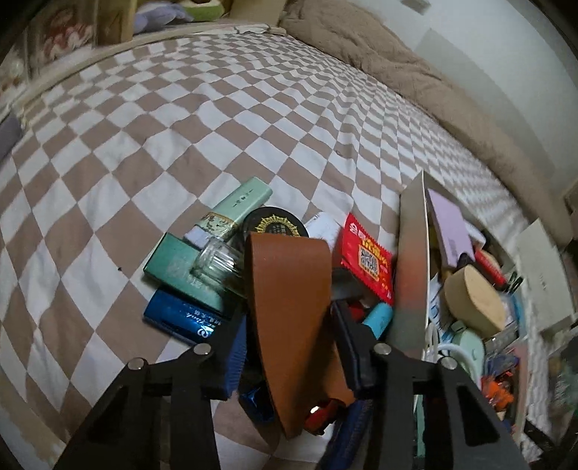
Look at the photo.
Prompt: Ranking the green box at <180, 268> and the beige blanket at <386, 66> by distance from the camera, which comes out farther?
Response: the beige blanket

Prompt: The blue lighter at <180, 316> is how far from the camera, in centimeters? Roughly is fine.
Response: about 11 centimeters

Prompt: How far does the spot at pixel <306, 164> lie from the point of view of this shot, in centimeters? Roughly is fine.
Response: about 24 centimeters

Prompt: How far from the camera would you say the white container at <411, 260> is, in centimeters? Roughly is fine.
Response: about 17 centimeters

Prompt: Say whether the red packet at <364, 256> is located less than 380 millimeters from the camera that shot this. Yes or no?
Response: yes

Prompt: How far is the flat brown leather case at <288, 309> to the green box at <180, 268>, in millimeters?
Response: about 66 millimeters

